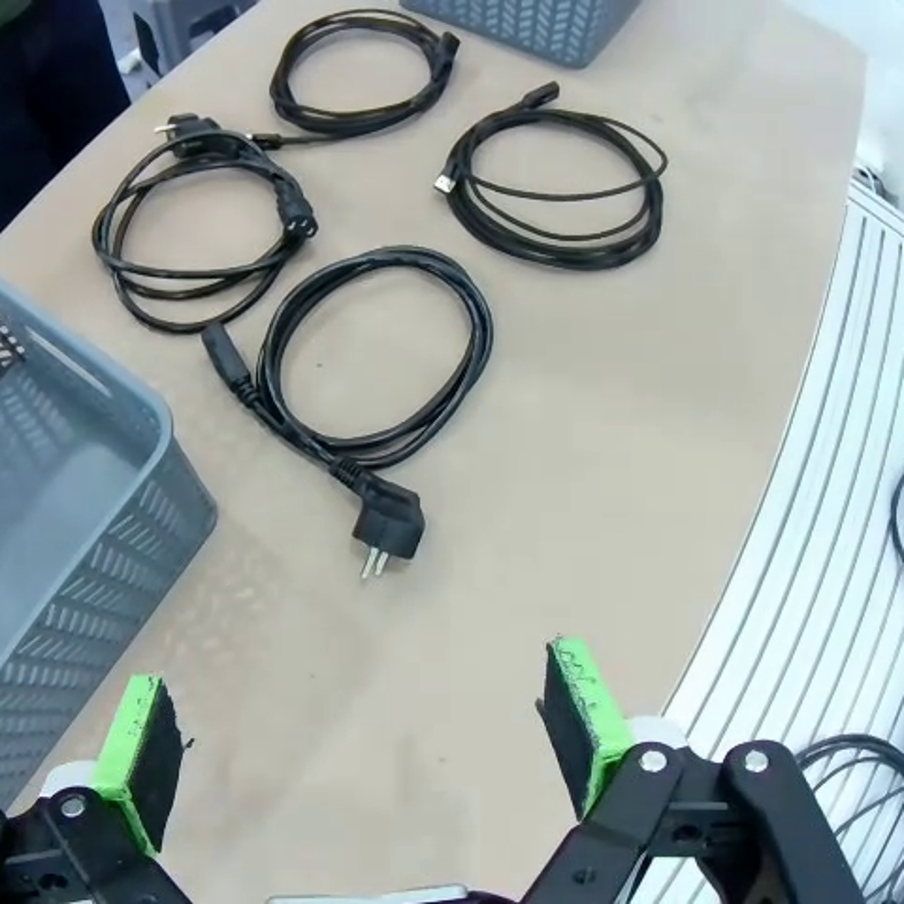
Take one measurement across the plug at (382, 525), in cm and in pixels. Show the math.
Physical size: about 3.6 cm
Endpoints: (356, 525), (424, 525)
Size in the image = 424 - 356 = 68 px
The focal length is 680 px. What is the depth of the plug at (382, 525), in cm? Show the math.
Depth = focal length * physical size / size in the image = 680 * 3.6 / 68 = 36.0 cm
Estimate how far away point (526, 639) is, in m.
0.368
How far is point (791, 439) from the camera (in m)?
0.544
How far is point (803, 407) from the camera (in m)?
0.554
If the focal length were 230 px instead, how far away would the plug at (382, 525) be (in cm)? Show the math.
Depth = focal length * physical size / size in the image = 230 * 3.6 / 68 = 12.2 cm
